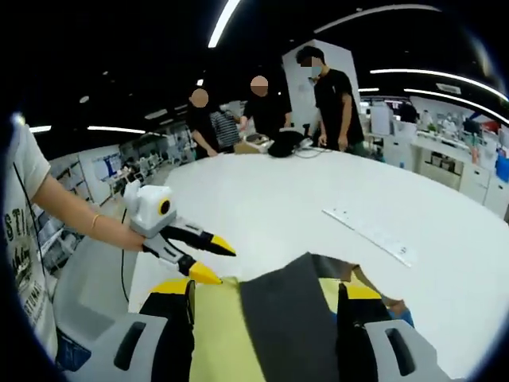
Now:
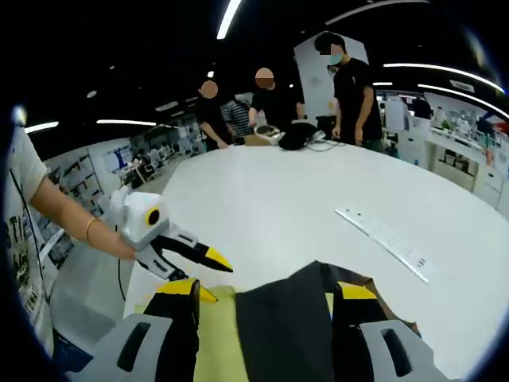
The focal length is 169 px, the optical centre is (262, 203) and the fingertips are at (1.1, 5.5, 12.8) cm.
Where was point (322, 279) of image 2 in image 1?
[314, 268]
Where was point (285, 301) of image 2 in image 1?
[284, 289]
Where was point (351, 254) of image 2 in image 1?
[339, 245]
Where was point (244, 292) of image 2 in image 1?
[247, 281]
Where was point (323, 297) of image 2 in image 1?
[317, 284]
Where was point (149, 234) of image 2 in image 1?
[160, 223]
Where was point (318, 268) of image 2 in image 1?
[311, 259]
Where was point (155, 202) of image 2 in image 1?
[166, 193]
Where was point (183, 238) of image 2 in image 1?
[189, 227]
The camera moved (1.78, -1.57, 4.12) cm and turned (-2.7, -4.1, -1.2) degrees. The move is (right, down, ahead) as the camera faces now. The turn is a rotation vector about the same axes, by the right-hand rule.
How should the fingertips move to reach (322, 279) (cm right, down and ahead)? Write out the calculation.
In image 1: (314, 268)
Lens distortion: too large to triangulate
Estimated depth ≈ 24.0 cm
Right of the camera ≈ 9.7 cm
Down from the camera ≈ 12.3 cm
Offset = (right, down, depth) - fingertips = (9.7, 12.3, 24.0) - (1.1, 5.5, 12.8) = (8.6, 6.8, 11.2) cm
If I closed now, would that point be between the fingertips? no
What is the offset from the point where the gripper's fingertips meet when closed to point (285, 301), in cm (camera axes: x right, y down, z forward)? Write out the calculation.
In image 1: (284, 289)
Lens distortion: too large to triangulate
Estimated depth ≈ 22.1 cm
Right of the camera ≈ 3.4 cm
Down from the camera ≈ 14.6 cm
Offset = (right, down, depth) - fingertips = (3.4, 14.6, 22.1) - (1.1, 5.5, 12.8) = (2.3, 9.1, 9.3) cm
If I closed now, would that point be between the fingertips? no
